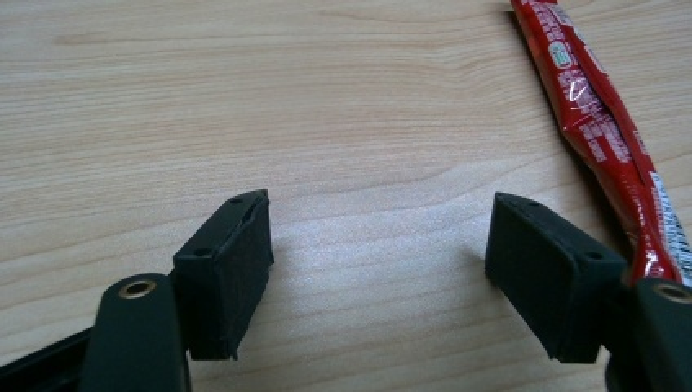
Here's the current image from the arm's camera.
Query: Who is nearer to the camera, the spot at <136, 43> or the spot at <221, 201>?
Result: the spot at <221, 201>
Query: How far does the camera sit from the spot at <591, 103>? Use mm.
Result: 122 millimetres
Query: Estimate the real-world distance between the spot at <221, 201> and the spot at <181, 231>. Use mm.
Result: 15 millimetres
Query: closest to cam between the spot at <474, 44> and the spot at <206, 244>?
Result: the spot at <206, 244>
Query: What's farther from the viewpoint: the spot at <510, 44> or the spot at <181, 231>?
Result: the spot at <510, 44>
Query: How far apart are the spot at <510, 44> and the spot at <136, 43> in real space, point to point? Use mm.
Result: 166 millimetres
